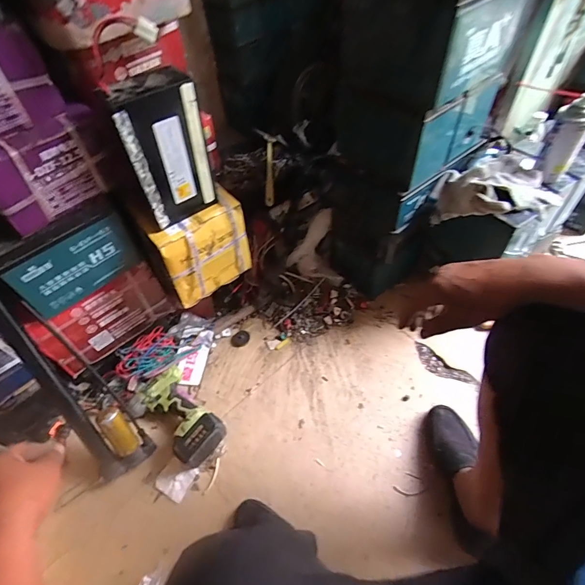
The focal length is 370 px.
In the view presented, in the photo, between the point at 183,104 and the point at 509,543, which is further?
the point at 183,104

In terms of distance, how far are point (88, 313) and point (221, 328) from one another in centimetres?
35.3

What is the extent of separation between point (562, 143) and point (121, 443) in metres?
1.09

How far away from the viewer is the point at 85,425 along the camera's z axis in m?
0.78

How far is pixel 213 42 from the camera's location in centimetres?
105.0

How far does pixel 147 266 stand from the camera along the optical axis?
0.82 metres

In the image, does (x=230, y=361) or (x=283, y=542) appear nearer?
(x=283, y=542)

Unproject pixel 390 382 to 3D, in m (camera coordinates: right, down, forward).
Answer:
(0.242, 0.222, 0.928)

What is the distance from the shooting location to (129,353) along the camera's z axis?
92.2 centimetres

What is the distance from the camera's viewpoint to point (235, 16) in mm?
941

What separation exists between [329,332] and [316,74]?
2.378 feet

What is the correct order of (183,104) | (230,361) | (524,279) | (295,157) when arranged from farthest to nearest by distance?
(295,157), (230,361), (183,104), (524,279)

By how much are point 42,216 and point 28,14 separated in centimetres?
28.3

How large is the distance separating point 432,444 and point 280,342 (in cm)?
43.1

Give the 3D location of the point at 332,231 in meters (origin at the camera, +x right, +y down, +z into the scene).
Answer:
(0.109, -0.167, 1.008)

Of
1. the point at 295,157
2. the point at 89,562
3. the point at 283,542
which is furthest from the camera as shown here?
the point at 295,157

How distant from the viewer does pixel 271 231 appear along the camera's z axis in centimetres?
108.7

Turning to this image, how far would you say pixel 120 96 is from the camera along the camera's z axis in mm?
521

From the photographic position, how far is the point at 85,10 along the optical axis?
1.502 feet

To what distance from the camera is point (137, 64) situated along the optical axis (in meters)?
0.58

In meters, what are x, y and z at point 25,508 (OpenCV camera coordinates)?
(-0.255, 0.206, 0.346)

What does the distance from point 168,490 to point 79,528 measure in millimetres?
186
